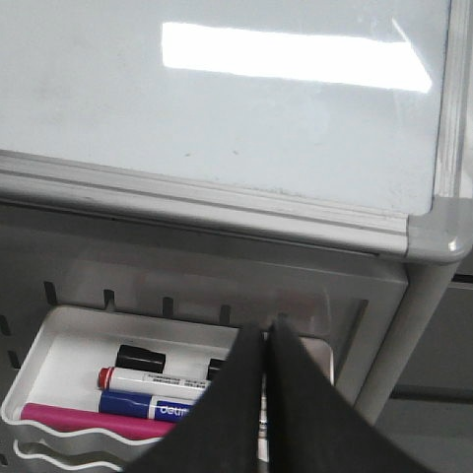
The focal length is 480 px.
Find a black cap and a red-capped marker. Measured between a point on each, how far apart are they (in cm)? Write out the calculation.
Black cap: pixel (141, 358), depth ≈ 33.3 cm
Red-capped marker: pixel (150, 378), depth ≈ 32.2 cm
Offset across the image ≈ 1.4 cm
Depth offset = 33.3 - 32.2 = 1.1 cm
Straight-line distance = √(offset across the image² + depth offset²) = √(1.4² + 1.1²) = 1.8 cm
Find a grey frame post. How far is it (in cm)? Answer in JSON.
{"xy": [425, 315], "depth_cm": 30.9}
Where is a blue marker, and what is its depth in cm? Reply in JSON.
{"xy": [144, 404], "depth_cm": 30.6}
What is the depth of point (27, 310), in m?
0.347
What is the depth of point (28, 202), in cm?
22.2
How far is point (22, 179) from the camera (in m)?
0.216
